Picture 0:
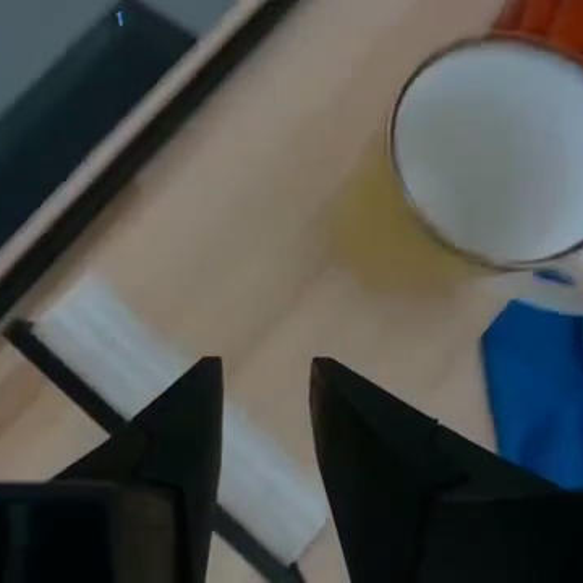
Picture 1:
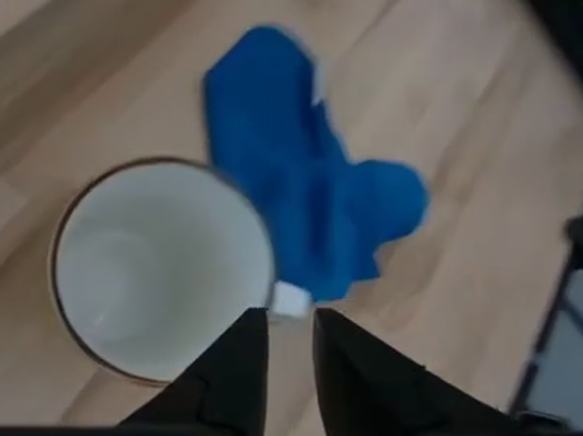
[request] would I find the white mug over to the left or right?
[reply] Left
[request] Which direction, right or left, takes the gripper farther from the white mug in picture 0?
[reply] Left
